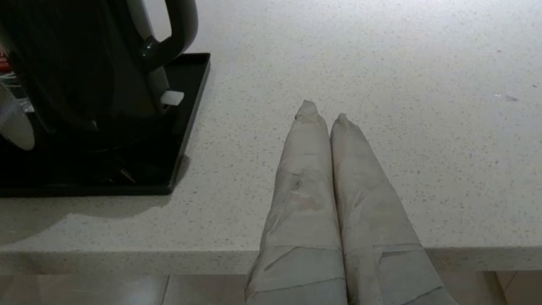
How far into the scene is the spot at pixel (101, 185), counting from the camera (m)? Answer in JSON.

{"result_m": 0.400}

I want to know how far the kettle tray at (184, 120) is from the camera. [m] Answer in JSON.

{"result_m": 0.459}

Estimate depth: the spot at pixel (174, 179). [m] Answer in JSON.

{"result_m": 0.393}

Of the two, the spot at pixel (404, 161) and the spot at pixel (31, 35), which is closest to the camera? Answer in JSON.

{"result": "spot at pixel (31, 35)"}

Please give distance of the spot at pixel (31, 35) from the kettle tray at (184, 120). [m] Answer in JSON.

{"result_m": 0.164}

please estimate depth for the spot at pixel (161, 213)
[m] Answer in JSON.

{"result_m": 0.375}

